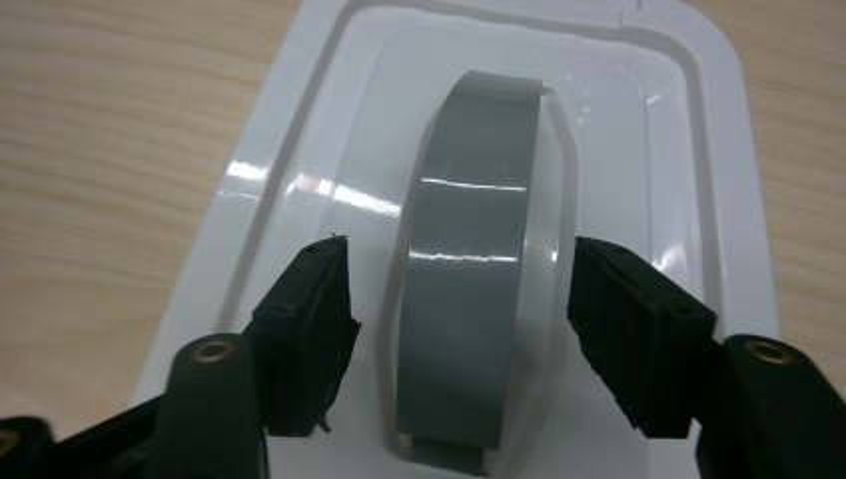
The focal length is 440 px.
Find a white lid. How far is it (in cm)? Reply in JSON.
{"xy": [699, 150], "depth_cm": 14.8}
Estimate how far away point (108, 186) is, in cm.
14.7
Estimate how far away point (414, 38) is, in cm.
16.9
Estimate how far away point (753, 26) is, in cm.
18.4
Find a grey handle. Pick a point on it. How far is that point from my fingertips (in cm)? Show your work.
Where the fingertips would meet: pixel (456, 264), depth ≈ 11.2 cm
Grey handle: pixel (469, 280), depth ≈ 9.2 cm
Ahead = object depth - fingertip depth = 9.2 - 11.2 = -2.0 cm
Right of the fingertips ≈ 0.1 cm
Down from the fingertips ≈ 0.2 cm
Total distance = √(ahead² + right² + down²) = √((-2.0)² + 0.1² + 0.2²) = 2.0 cm
